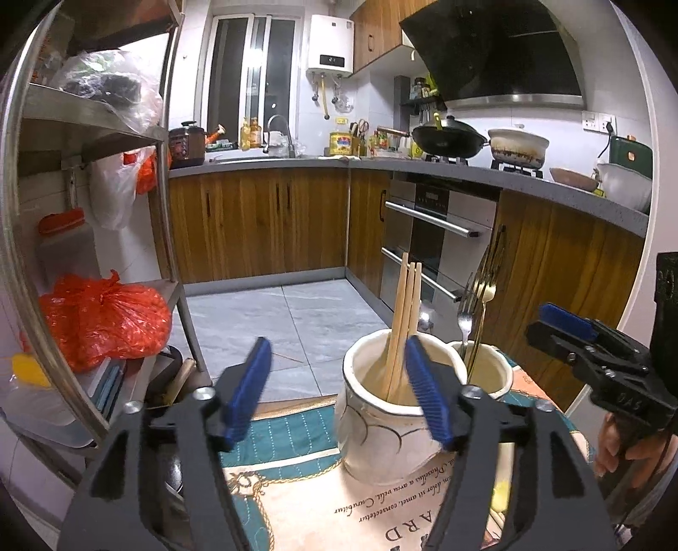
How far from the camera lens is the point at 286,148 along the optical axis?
5.630 ft

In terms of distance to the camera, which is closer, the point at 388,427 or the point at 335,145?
the point at 388,427

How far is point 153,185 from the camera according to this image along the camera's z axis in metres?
0.973

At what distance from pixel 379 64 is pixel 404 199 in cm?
118.0

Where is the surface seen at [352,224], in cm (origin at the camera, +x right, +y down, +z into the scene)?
(10.5, -32.3, 156.8)

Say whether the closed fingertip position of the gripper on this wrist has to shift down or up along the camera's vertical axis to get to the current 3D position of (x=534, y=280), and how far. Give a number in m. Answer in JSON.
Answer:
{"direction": "up", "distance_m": 0.029}

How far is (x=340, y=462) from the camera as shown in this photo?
0.209m

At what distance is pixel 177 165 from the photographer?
1210mm

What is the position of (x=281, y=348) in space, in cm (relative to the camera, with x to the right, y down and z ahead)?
(-24.4, 31.8, 113.6)

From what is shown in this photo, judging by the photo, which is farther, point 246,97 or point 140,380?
point 246,97

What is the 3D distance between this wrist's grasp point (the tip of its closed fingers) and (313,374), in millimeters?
938

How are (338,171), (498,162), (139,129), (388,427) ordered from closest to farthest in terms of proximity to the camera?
(388,427) → (139,129) → (498,162) → (338,171)

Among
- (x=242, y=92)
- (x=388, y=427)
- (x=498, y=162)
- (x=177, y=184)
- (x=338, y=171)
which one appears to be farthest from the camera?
(x=242, y=92)

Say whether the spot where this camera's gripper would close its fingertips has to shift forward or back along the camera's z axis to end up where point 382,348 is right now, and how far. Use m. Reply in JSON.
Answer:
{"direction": "forward", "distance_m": 0.065}

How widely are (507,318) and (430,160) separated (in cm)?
87.7

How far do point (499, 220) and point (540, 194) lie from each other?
0.163 meters

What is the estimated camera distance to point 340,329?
50.31 inches

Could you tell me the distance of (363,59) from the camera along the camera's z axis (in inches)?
53.88

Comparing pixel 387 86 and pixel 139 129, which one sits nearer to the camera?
pixel 139 129

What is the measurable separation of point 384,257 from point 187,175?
45.28 inches

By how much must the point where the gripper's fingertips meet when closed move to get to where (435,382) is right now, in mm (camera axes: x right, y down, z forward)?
(37, 3, -46)

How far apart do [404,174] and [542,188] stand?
641 millimetres

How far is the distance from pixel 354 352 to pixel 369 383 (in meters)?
0.043

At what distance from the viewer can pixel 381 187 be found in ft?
3.850

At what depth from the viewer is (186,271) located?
140.5cm

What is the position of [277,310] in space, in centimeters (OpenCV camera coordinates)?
(-32.0, 18.1, 141.8)

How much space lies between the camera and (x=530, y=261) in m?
0.510
